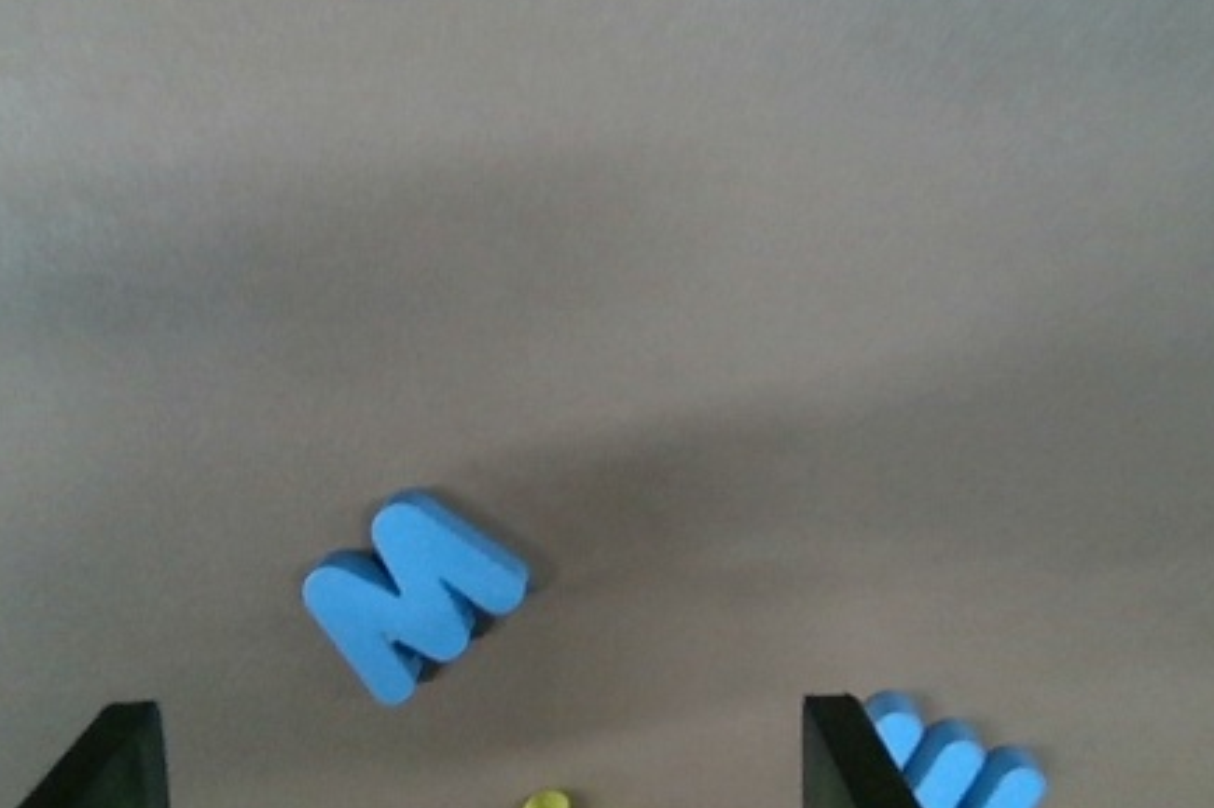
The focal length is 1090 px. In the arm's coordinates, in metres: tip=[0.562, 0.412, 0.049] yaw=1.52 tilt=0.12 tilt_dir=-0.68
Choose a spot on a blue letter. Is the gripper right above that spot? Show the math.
Blue letter: pixel (415, 591)
Spot straight below the gripper: (514, 583)
Offset right in the image ~ -0.020 m
Offset up in the image ~ -0.002 m
Image right, in the arm's axes = (cos(yaw), sin(yaw)) = (cos(1.52), sin(1.52)) = (0.051, 0.999)
Image up, in the arm's axes = (-sin(yaw), cos(yaw)) = (-0.999, 0.051)
Move = offset right * image right + offset up * image up = -0.020 * (0.051, 0.999) + (-0.002) * (-0.999, 0.051) = (0.001, -0.020) m
New position = tip + move = (0.562, 0.412) + (0.001, -0.020) = (0.563, 0.392) m
Distance to move = sqrt(0.001**2 + (-0.020)**2) = 0.02002 m
Lined up (within 0.02 m)? 0.02002 >= 0.02, so no
